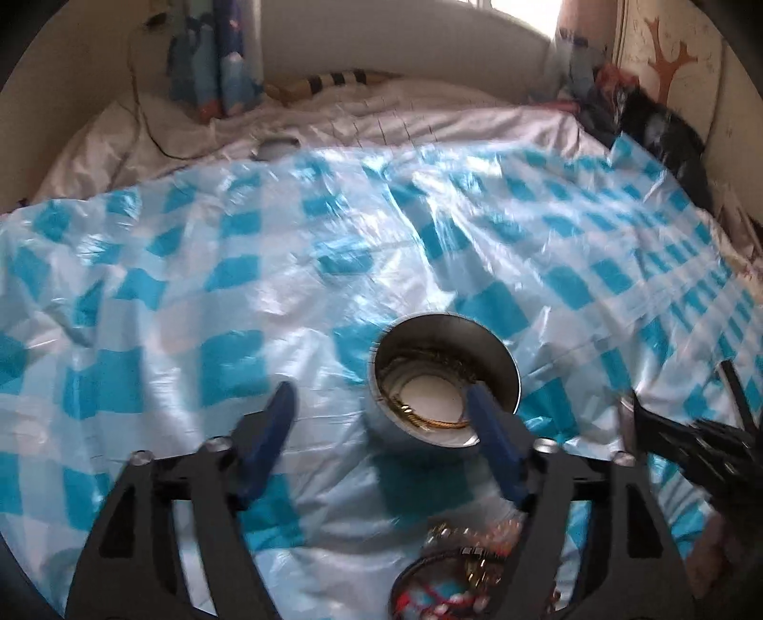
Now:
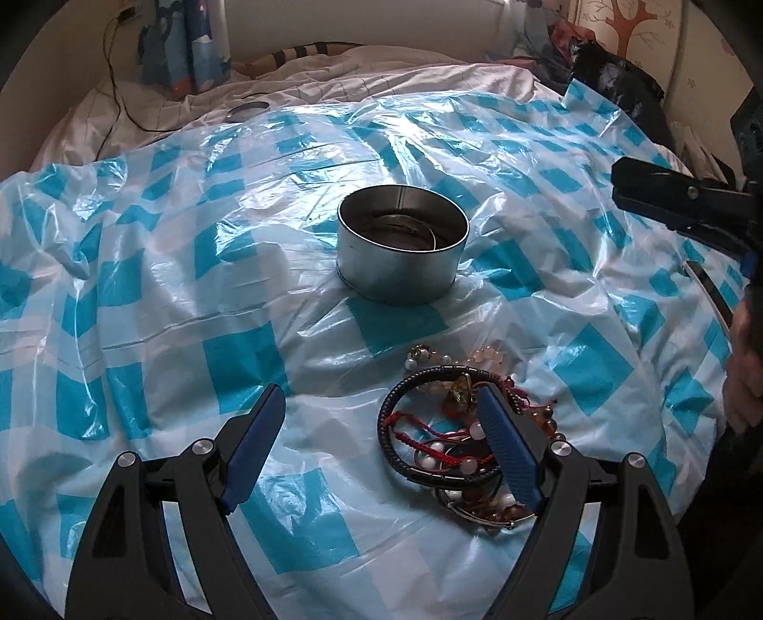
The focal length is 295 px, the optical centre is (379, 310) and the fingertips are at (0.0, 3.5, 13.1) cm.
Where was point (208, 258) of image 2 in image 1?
[214, 383]
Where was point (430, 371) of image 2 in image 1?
[448, 554]
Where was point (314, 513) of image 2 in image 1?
out of view
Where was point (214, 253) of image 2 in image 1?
[221, 378]
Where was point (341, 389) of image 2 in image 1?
[357, 551]
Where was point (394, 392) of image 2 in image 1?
[409, 570]
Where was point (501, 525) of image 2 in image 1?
out of view
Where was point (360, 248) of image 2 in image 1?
[388, 415]
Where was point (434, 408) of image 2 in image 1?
[445, 572]
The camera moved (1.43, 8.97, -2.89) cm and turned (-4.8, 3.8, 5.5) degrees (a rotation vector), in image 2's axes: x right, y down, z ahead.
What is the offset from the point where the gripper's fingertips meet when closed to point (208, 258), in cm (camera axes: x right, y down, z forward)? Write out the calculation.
In image 1: (214, 383)
Lens distortion: too large to triangulate
Depth ≈ 20.8 cm
Right of the camera ≈ -13.8 cm
Down from the camera ≈ -4.3 cm
Offset = (right, down, depth) - fingertips = (-13.8, -4.3, 20.8) - (0.0, 3.5, 13.1) = (-13.8, -7.8, 7.7) cm
If I closed now, would that point be between the fingertips? no
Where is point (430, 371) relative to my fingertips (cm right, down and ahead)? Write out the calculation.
In image 1: (448, 554)
Lens distortion: too large to triangulate
Depth ≈ 16.6 cm
Right of the camera = (x - centre x) × depth / focal length = (430 - 379) × 16.6 / 295 = 2.9 cm
Down from the camera = (y - centre y) × depth / focal length = (371 - 310) × 16.6 / 295 = 3.4 cm
Offset = (right, down, depth) - fingertips = (2.9, 3.4, 16.6) - (0.0, 3.5, 13.1) = (2.9, -0.1, 3.5) cm
If I closed now, would that point be between the fingertips? no
